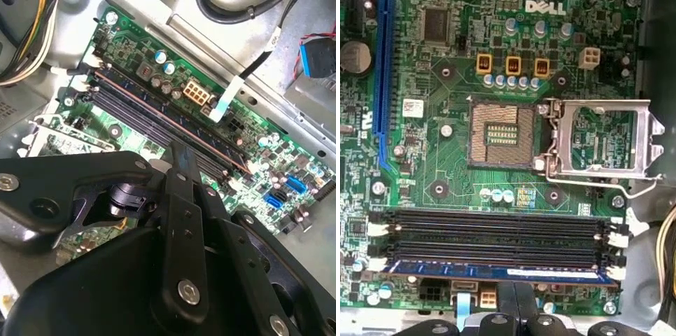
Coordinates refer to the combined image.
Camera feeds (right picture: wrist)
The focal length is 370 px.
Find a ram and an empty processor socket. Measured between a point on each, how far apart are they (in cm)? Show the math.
Ram: pixel (506, 270), depth ≈ 22.4 cm
Empty processor socket: pixel (496, 132), depth ≈ 23.8 cm
Difference in the image plane ≈ 8.6 cm
Depth difference = 23.8 - 22.4 = 1.4 cm
Distance = √(difference in the image plane² + depth difference²) = √(8.6² + 1.4²) = 8.7 cm
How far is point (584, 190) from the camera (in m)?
0.243
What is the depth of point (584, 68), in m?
0.239
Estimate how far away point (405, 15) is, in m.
0.232
